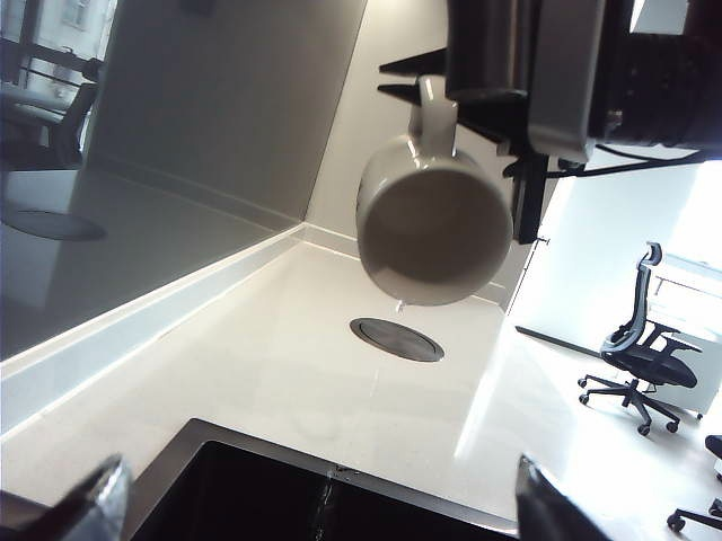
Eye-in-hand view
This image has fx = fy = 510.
fingertip distance (the handle) (meters) = 0.228
